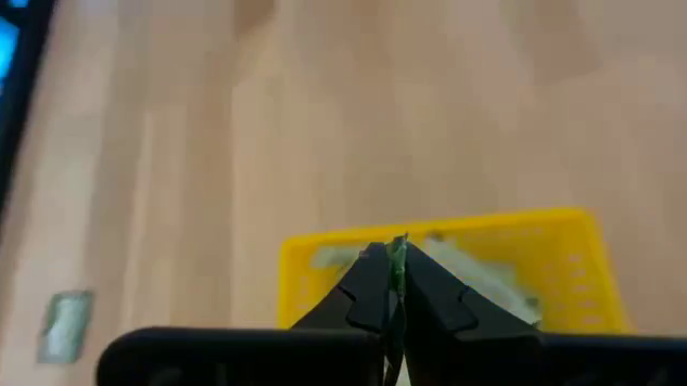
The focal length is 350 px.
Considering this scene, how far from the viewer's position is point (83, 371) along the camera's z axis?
252 mm

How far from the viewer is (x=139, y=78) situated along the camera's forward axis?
35.3cm

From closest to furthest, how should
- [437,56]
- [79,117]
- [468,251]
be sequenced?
[468,251] → [437,56] → [79,117]

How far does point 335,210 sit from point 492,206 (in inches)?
4.12

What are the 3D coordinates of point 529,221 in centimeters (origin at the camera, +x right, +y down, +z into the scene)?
(8.8, 1.4, 16.6)

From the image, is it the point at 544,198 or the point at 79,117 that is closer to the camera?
the point at 544,198

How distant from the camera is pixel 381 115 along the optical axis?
0.271m

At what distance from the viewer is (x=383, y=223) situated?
239 millimetres

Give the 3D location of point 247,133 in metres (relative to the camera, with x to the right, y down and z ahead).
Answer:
(-0.080, -0.049, 0.295)

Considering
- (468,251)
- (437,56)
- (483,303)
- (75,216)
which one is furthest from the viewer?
(75,216)

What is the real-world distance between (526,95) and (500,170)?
2.42 inches

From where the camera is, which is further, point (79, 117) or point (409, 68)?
point (79, 117)

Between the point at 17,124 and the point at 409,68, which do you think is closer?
the point at 409,68

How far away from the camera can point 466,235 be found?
0.584 feet

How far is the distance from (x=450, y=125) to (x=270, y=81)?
16.0 centimetres

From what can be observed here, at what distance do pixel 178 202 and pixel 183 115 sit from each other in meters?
0.086

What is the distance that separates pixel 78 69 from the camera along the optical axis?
38.2cm

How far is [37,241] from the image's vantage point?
0.308 m

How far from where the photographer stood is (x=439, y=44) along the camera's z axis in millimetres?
281

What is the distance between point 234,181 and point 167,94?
0.129 meters

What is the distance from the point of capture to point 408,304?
0.266 feet

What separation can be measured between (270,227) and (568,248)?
186 millimetres

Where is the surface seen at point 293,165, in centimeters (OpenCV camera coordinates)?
(-3.9, -2.1, 27.3)
